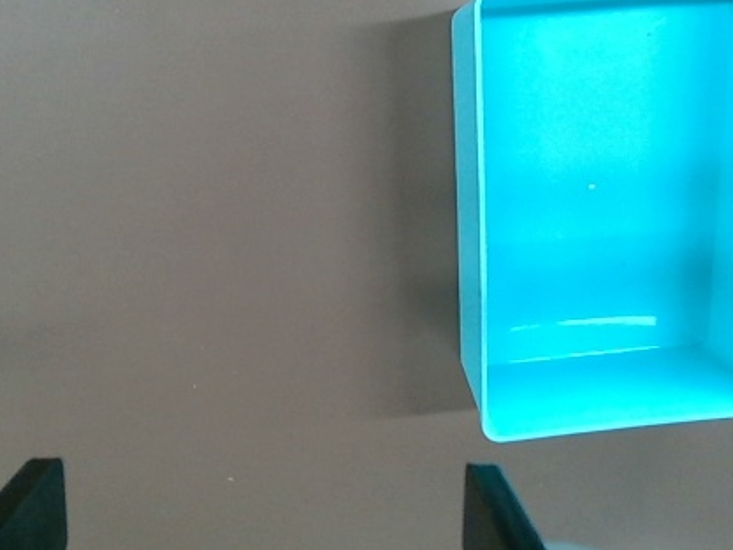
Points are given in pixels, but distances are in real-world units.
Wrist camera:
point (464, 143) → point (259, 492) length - 35.8 centimeters.
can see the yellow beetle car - False.
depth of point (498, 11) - 51.3 centimeters.
